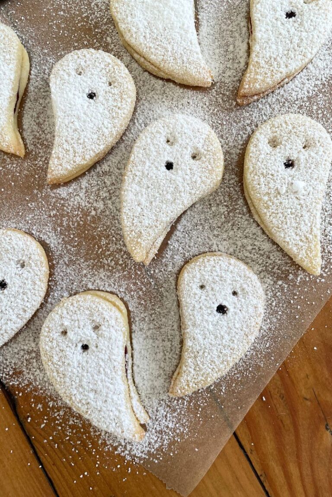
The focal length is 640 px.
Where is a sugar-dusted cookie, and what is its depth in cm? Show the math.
Location: (167, 180)
Edges: (130, 251), (197, 118)
Span in the image = sqrt((197 - 130)^2 + (251 - 118)^2) = 149 px
Physical span ≈ 7.2 cm
Depth = focal length * physical span / span in the image = 640 * 7.2 / 149 = 30.9 cm
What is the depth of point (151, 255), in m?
0.314
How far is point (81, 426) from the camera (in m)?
0.312
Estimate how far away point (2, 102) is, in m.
0.313
